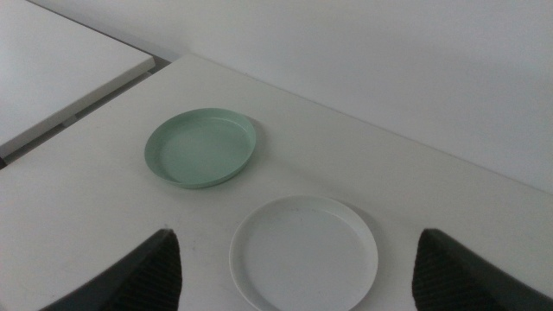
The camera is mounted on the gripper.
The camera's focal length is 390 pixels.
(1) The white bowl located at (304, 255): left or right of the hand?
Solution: The answer is right.
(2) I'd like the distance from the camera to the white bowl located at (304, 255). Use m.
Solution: The white bowl located at (304, 255) sits about 0.518 meters away.
